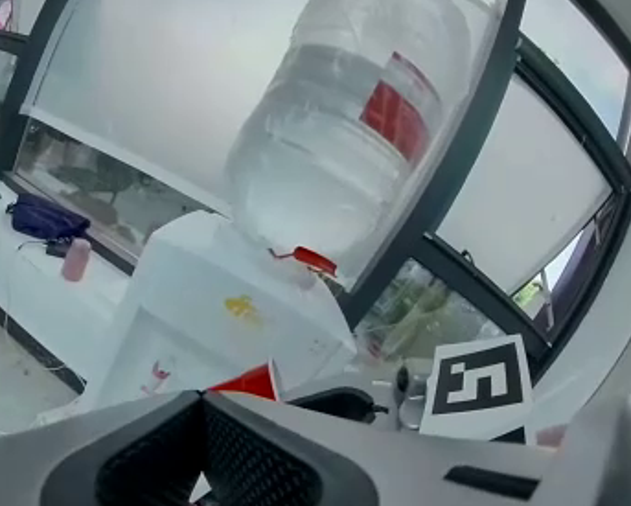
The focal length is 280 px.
Query: How far off is point (65, 155) from whoever took this picture? [cm] No need to be exact.
Result: 86 cm
Query: Judging from the image, how far is point (398, 173) from point (243, 13)? [cm] No need to be exact.
Result: 94 cm
Query: Point (407, 74) — depth? [cm] No need to be exact.
Result: 32 cm
Query: Which one is farther, camera-wise: point (142, 370) or point (243, 13)?
Result: point (243, 13)
